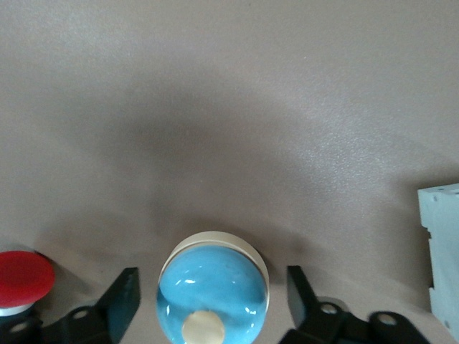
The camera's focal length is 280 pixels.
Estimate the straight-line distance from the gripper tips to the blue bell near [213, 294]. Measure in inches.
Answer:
1.3
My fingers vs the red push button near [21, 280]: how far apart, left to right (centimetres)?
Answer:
left: 10.4
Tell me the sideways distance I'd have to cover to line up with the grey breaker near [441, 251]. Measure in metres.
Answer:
right: 0.113
